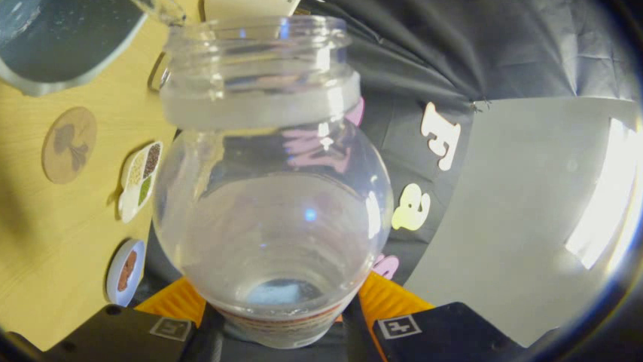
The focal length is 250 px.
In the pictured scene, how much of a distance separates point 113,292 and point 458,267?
173.9 centimetres

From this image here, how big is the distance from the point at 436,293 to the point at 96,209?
1.79 meters

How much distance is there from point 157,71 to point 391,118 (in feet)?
3.10

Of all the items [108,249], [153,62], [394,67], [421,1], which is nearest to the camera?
[153,62]

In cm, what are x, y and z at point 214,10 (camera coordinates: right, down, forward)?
(-16.5, -31.8, 28.1)

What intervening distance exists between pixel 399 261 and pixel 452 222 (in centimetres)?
45.8

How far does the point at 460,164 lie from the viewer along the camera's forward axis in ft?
4.34

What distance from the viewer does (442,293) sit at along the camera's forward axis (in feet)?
4.52

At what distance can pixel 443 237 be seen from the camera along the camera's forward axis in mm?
1368

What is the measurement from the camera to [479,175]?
1328mm

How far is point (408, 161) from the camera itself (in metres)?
1.11

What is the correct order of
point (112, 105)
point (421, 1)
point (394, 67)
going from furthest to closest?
point (394, 67)
point (421, 1)
point (112, 105)

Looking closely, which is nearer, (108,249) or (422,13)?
(108,249)

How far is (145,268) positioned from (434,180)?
137.2 cm

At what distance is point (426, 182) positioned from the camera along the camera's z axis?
1.20 metres

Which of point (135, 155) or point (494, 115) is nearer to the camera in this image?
point (135, 155)

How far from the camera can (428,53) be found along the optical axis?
3.160 feet

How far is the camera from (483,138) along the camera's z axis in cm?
131.6

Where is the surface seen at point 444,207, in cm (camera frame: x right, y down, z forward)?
(72.5, 18.3, 131.7)

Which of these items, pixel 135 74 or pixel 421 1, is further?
pixel 421 1

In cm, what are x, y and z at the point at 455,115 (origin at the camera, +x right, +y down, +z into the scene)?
(79.2, -40.7, 123.4)

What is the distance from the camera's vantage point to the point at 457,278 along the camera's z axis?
1.36 meters

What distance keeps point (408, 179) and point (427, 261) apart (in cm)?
67.0
